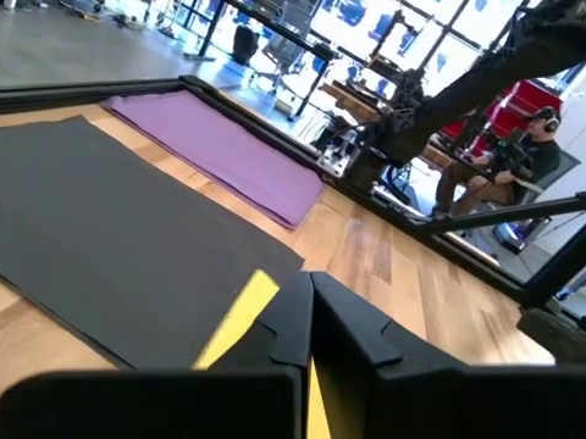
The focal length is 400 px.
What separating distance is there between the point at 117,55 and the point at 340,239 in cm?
335.8

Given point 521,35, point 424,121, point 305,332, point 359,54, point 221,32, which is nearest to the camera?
point 305,332

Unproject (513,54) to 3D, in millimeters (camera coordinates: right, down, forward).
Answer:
(264, -198, 482)

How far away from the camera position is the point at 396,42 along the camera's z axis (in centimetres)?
355.4

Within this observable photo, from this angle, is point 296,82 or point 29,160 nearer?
point 29,160

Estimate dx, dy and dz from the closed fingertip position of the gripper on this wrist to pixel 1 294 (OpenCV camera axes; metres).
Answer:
(-0.180, 0.025, 0.117)

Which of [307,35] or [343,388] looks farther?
[307,35]

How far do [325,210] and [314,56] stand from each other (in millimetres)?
3525

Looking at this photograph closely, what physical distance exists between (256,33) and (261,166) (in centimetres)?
379.0

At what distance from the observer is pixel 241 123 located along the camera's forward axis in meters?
0.710

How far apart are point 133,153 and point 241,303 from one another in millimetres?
228

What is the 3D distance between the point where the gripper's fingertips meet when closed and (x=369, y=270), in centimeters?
40.4

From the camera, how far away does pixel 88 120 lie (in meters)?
0.451

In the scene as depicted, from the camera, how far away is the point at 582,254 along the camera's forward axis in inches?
24.43

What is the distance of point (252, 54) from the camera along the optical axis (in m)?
4.008

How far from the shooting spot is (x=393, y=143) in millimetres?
651

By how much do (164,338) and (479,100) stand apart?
51.4cm

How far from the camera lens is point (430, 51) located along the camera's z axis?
11.474 ft

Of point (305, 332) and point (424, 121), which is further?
point (424, 121)

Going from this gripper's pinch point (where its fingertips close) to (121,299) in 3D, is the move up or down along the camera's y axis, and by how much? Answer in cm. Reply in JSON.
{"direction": "down", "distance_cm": 3.5}

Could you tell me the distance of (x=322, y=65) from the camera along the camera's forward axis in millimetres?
3746

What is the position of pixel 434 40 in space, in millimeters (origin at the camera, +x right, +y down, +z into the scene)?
(1216, -1547, 3466)

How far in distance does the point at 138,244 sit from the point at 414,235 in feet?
1.653

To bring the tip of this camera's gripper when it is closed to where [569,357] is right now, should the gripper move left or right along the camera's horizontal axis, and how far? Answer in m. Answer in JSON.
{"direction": "right", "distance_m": 0.182}

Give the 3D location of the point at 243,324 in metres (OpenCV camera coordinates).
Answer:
(-0.039, 0.082, 0.307)

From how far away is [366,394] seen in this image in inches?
2.44

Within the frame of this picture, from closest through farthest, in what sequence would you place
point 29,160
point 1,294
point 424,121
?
point 1,294 < point 29,160 < point 424,121
